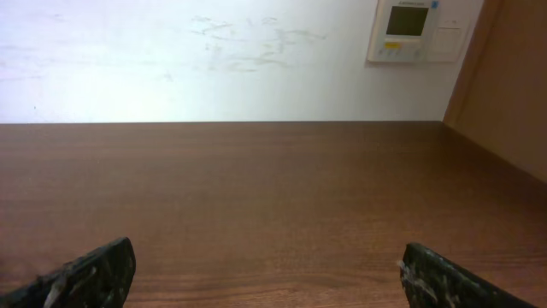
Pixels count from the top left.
> Please tell me the depth of the spot at (x=285, y=110) as seen from the camera. Answer in a sentence.
The camera is 62.6cm from the spot at (x=285, y=110).
> Please tell me the depth of the wall control panel located at (x=410, y=29) as seen from the camera. Answer in a sentence.
The camera is 56.7cm from the wall control panel located at (x=410, y=29).
> Please tell me the depth of the wooden side panel located at (x=508, y=85) as seen from the camera. Answer in a sentence.
The camera is 53.1cm from the wooden side panel located at (x=508, y=85).
> Please tell me the depth of the spot at (x=479, y=272) as seen from the camera. Answer in a sentence.
The camera is 29.8cm from the spot at (x=479, y=272).
> Please tell me the depth of the spot at (x=30, y=130) as seen from the camera. Answer in a sentence.
The camera is 53.4cm from the spot at (x=30, y=130).
> Please tell me the depth of the spot at (x=530, y=206) as seen from the camera. Answer in a sentence.
The camera is 40.8cm from the spot at (x=530, y=206).
> Report the depth value at the spot at (x=360, y=181). Answer in a sentence.
That's 44.0cm.
